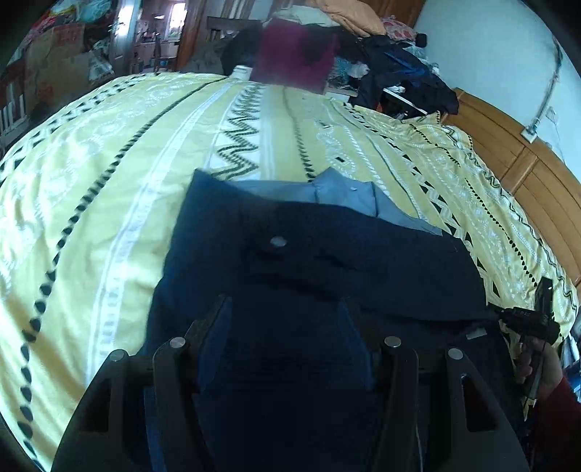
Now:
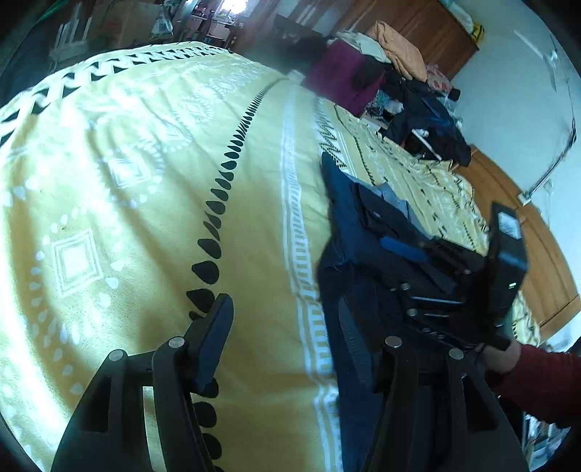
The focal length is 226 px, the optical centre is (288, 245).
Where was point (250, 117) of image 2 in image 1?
[118, 161]
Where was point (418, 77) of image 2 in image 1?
[375, 31]
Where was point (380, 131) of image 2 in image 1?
[350, 100]
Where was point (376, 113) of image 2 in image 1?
[340, 83]
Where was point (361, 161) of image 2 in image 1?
[296, 148]
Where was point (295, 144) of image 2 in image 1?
[167, 171]
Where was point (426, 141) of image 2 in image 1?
[403, 97]
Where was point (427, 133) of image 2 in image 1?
[402, 89]
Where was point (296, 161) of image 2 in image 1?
[156, 201]
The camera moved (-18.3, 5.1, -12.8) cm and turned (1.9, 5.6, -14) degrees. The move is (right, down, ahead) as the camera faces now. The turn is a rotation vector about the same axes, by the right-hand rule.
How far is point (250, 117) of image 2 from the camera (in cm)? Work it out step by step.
Match in image 1: (118, 161)
Lens distortion: too large to triangulate
Depth ≈ 36.7 cm
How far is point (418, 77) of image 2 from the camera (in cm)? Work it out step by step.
Match in image 1: (375, 31)
Lens distortion: too large to triangulate
Depth ≈ 124.2 cm
